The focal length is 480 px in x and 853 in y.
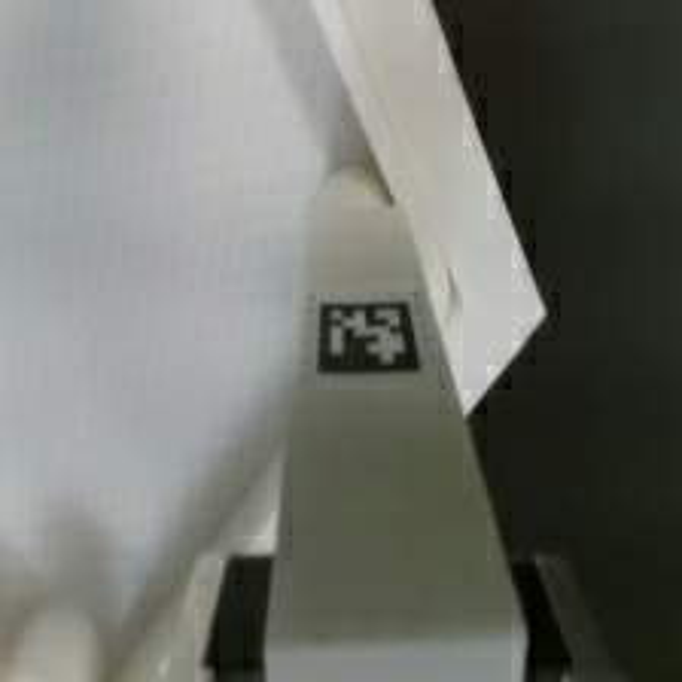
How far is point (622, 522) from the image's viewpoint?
22.1 cm

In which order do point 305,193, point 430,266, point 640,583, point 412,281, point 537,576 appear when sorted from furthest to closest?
point 640,583 → point 305,193 → point 430,266 → point 412,281 → point 537,576

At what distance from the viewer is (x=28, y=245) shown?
0.581ft

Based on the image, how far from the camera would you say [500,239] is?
157 mm

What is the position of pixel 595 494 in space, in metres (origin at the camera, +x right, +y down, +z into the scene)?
(0.112, 0.040, 0.217)

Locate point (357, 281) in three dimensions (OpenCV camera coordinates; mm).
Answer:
(3, -7, 115)

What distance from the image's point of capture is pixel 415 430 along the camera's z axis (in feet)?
0.27

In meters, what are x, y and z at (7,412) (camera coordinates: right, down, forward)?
(-0.134, 0.017, 0.190)

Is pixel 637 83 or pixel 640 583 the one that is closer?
pixel 637 83

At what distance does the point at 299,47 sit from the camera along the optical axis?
6.60 inches

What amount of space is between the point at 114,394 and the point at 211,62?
0.276ft

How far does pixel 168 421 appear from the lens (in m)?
0.20

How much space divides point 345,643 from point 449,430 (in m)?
0.03

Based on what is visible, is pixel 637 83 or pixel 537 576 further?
pixel 637 83

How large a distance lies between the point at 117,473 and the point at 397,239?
137 millimetres

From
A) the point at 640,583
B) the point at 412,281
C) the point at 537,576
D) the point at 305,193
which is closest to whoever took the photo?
the point at 537,576

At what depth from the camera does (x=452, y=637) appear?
6.1 cm

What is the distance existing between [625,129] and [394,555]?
6.39 inches

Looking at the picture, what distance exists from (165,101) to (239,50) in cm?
2.8

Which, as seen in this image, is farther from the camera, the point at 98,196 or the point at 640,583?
the point at 640,583

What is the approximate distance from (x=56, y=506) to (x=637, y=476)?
0.25m

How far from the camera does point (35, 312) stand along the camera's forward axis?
0.18m

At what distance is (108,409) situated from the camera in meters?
0.19
